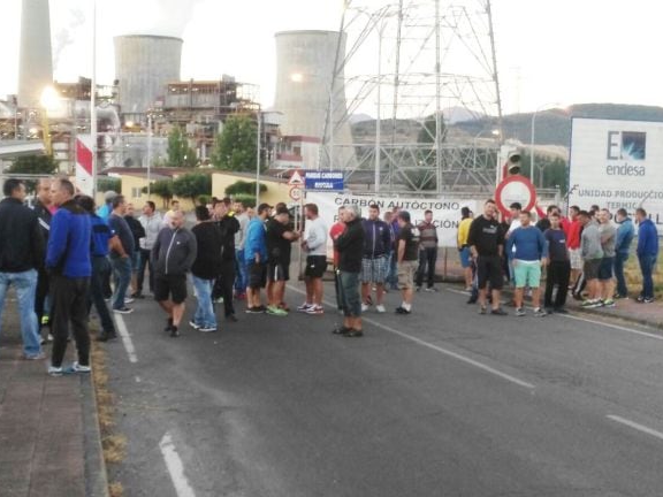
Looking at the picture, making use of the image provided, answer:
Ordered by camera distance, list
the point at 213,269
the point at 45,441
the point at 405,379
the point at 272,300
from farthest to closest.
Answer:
1. the point at 272,300
2. the point at 213,269
3. the point at 405,379
4. the point at 45,441

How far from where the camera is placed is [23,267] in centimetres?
1052

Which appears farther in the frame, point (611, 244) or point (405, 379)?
point (611, 244)

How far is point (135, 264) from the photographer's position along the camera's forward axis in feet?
63.0

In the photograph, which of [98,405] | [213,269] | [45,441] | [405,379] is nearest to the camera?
[45,441]

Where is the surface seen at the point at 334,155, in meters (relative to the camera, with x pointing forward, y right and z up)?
(52.02, 0.14, 4.68)

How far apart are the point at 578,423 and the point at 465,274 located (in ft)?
48.2

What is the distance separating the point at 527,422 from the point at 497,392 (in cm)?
140

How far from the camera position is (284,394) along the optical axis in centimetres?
997

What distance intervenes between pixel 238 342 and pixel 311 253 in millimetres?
3831

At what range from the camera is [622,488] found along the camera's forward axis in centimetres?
686

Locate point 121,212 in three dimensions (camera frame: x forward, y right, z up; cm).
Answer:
(1644, -338, 58)

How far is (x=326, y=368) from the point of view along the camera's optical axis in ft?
37.9

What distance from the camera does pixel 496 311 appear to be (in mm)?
17899

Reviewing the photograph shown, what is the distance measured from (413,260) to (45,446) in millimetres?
13055

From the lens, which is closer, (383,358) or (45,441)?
(45,441)

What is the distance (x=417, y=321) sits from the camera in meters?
16.5

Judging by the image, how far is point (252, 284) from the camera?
17.3 metres

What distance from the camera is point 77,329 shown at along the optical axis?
10.3 m

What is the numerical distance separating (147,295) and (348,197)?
7.86 meters

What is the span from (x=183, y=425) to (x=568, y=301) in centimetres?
1318

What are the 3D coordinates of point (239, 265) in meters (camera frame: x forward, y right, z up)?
(19.55, -1.74, -0.32)

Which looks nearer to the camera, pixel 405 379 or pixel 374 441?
pixel 374 441
